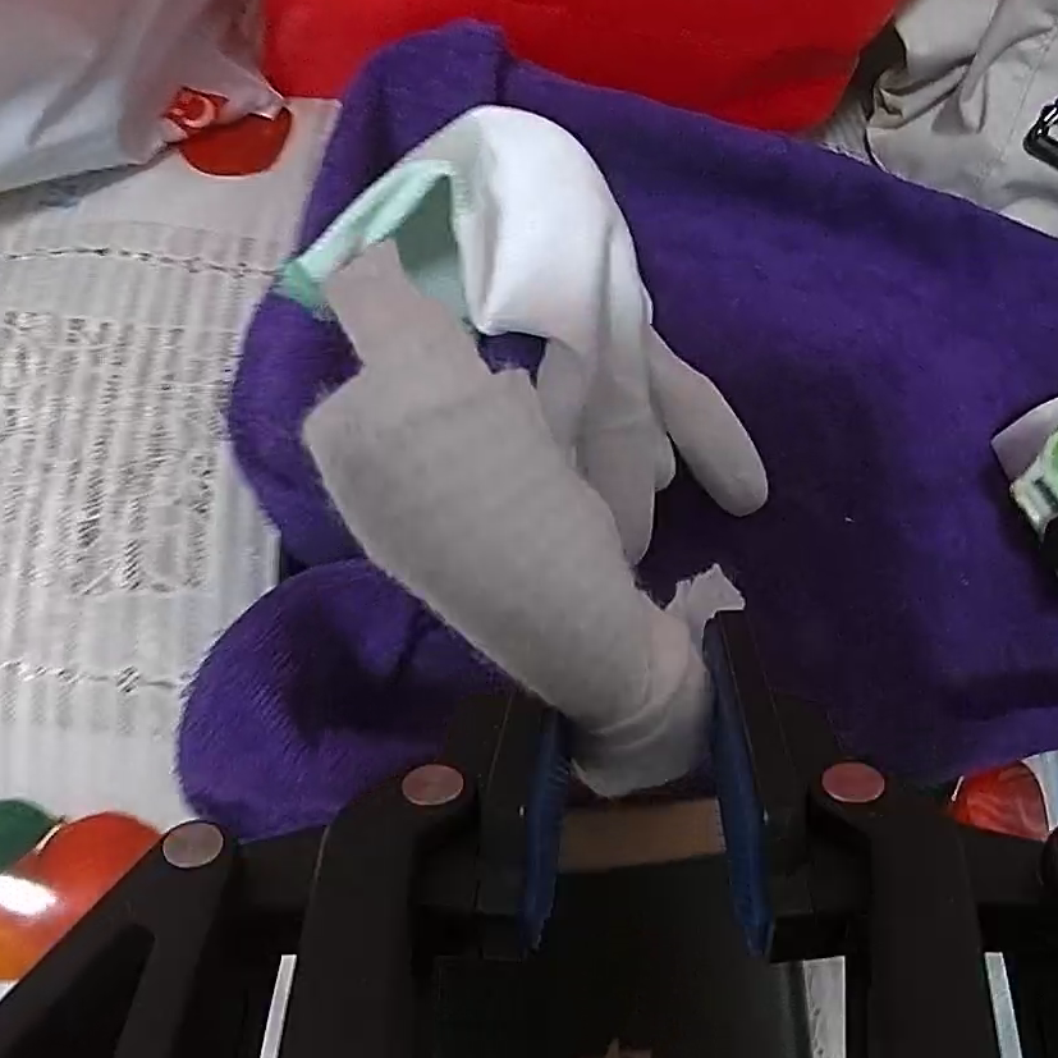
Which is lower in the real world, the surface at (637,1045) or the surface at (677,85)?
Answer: The surface at (677,85)
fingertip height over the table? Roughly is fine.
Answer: 64 millimetres
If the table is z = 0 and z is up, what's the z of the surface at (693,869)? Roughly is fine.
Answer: 63 millimetres
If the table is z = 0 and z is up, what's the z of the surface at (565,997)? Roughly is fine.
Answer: 63 millimetres
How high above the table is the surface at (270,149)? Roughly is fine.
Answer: 0 millimetres
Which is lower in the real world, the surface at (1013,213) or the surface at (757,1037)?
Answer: The surface at (1013,213)
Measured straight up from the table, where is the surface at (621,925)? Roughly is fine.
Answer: 63 millimetres
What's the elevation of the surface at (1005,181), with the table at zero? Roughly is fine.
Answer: 48 millimetres
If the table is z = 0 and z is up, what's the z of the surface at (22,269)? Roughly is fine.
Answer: 0 millimetres
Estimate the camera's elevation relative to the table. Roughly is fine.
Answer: 187 millimetres
